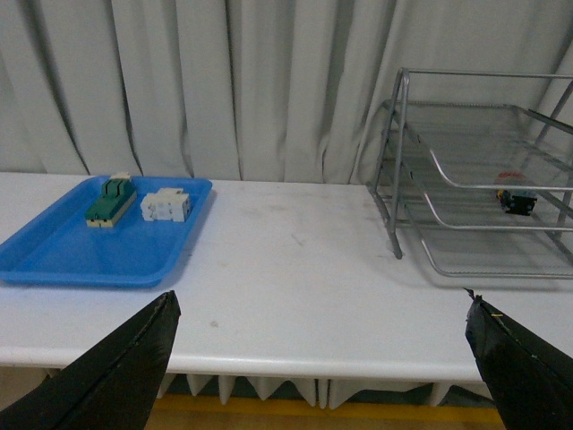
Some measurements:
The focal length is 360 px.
(1) In the camera's frame, with x right, y down, z forward, what is the (x, y, z) position of the white blocky component in millimeters?
Solution: (-210, -26, 628)
